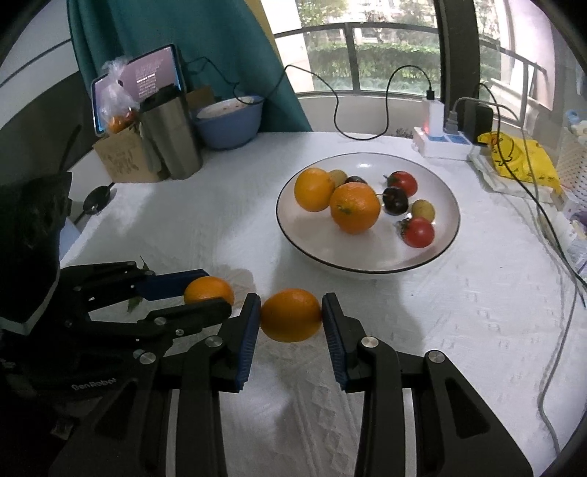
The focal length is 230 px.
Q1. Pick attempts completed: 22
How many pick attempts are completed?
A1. 22 pick attempts

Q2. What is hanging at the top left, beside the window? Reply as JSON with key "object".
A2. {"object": "teal curtain"}

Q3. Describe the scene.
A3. A black robotic gripper is over a white table, with a round orange fruit between its fingers. Other items, including a bowl of fruit, cables and a yellow bag, are spread across the table. A teal curtain and windows are in the background.

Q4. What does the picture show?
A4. It shows a robot gripper working with fruit on a white table near a window.

Q5. ok so the point at (202, 227) and the point at (289, 111), which one is further away from the camera in this shot
A5. point at (289, 111)

Q6. How far is the point at (282, 273) beyond the point at (207, 367) as seen from the camera in cm? Digits only.
A6. 13.1

Q7. How do the point at (433, 291) and the point at (173, 189) compare, which is closer to the camera?
A7. point at (433, 291)

Q8. Looking at this photo, is the white plate at (449, 235) or the point at (397, 408) farther from where the picture was taken?
A8. white plate at (449, 235)

